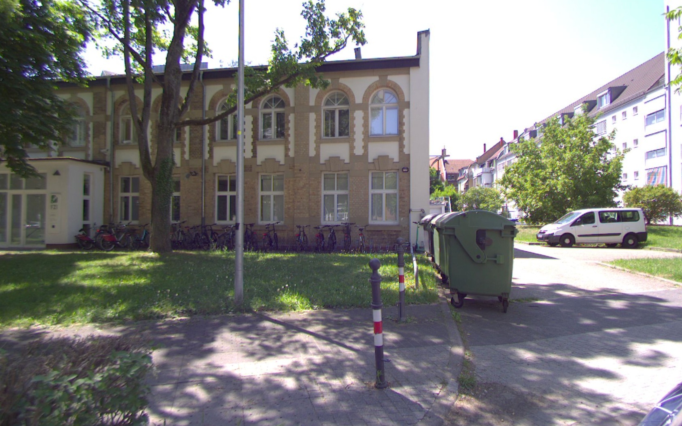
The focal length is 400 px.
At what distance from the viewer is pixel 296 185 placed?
17.4m

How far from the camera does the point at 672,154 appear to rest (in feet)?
113

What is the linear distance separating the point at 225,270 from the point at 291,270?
1.46 meters

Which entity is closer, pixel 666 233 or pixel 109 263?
pixel 109 263

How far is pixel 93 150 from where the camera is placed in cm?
1917

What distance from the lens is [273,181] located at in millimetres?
18019

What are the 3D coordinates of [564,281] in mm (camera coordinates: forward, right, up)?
(8362, 4657, -1383)

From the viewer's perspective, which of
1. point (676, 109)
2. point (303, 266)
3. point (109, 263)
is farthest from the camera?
point (676, 109)

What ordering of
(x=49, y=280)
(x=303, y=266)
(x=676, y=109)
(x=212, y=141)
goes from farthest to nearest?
(x=676, y=109), (x=212, y=141), (x=303, y=266), (x=49, y=280)

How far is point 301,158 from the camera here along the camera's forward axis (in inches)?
685

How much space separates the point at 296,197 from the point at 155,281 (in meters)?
10.2

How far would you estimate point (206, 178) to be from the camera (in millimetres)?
18228

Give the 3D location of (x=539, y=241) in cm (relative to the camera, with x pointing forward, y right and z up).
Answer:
(2184, 1082, -151)

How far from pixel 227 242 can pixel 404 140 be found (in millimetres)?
8347

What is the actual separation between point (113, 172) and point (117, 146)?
3.94 feet

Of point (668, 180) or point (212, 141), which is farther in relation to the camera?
point (668, 180)

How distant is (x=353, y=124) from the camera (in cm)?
1714

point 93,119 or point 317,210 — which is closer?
point 317,210

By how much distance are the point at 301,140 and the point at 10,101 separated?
9.93 metres

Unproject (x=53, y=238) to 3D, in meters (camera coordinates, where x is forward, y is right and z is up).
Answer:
(17.23, -12.23, -1.05)

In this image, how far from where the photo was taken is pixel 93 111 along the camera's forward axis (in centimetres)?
1917

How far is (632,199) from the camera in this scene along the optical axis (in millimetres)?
31558

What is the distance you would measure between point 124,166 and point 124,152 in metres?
0.66
